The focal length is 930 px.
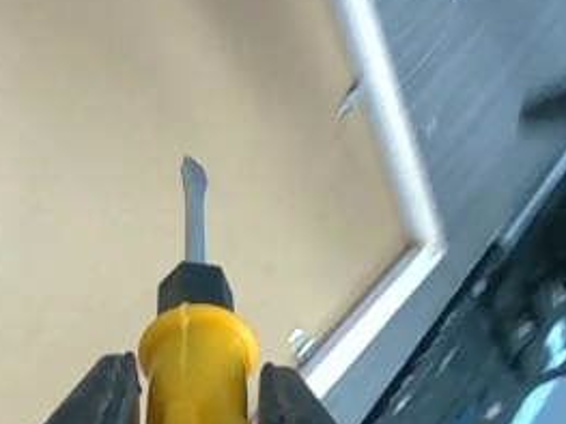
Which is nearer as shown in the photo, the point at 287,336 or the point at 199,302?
the point at 199,302

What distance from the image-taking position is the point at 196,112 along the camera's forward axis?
0.386m

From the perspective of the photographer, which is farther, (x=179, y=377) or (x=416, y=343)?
(x=416, y=343)

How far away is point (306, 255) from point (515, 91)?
217 millimetres

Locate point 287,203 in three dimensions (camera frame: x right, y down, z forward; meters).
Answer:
(0.001, -0.003, 0.437)

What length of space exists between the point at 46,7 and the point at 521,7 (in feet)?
1.162

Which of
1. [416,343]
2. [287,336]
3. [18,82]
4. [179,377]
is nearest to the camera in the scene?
[179,377]

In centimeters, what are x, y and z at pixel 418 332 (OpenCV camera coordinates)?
(7.6, 6.9, 53.1)

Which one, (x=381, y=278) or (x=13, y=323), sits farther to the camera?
(x=381, y=278)

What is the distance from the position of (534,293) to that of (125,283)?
33.5cm

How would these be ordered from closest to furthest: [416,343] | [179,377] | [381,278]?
[179,377] → [381,278] → [416,343]

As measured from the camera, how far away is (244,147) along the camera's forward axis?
412 millimetres

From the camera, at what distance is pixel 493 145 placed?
0.578 m

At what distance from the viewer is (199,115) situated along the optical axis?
38.8 centimetres

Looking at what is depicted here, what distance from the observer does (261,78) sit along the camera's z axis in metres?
0.418

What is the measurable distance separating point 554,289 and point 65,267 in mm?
389

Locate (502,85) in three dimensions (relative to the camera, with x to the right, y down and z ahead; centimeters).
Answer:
(13.1, -7.6, 58.1)

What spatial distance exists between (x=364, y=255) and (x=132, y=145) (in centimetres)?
16.7

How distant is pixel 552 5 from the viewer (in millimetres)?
620

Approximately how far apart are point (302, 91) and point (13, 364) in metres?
0.189

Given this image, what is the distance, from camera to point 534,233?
1.999 ft

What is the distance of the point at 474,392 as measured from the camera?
57.7 cm

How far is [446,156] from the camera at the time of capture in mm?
541
